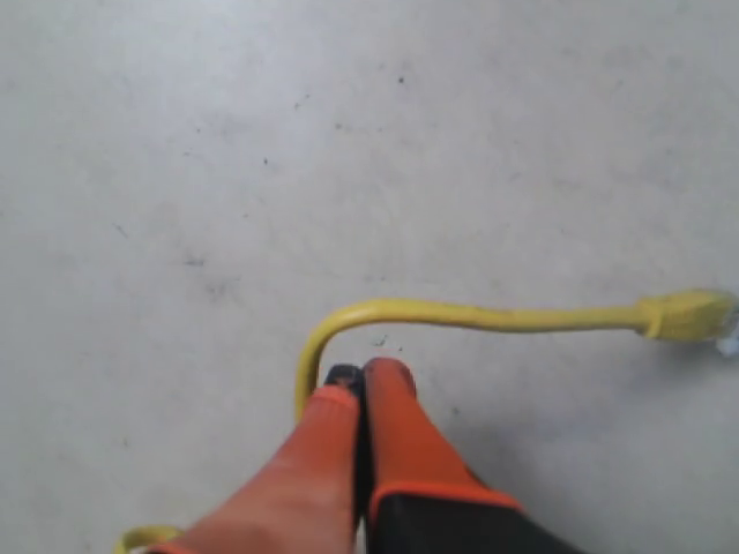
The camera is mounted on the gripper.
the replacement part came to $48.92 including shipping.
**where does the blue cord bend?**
there's a bend just beyond the gripper tips, but the cord is yellow

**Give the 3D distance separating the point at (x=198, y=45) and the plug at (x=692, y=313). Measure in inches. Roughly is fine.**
About 6 inches.

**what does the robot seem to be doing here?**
picking up or moving a cord

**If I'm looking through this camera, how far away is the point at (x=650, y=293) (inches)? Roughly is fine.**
About 6 inches.

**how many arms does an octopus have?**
eight arms

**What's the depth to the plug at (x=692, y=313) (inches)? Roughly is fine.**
About 6 inches.

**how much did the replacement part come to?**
it came to $48.92 including shipping.

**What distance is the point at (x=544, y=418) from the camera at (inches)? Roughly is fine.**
About 7 inches.

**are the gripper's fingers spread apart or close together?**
they're close together, with their tips nearly touching.

